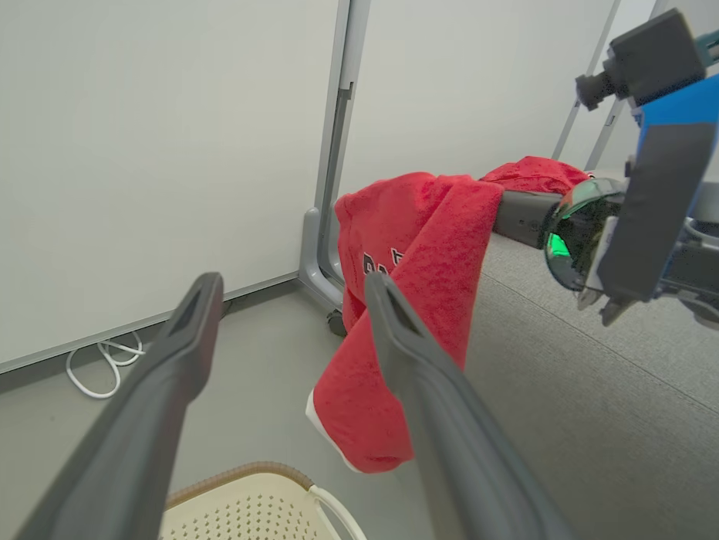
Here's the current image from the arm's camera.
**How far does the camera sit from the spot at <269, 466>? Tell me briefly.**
The spot at <269, 466> sits 41.6 centimeters from the camera.

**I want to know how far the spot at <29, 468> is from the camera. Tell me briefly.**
The distance from the camera to the spot at <29, 468> is 48.5 centimeters.

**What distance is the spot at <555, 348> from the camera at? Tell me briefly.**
From the lens, the spot at <555, 348> is about 43.5 centimeters away.

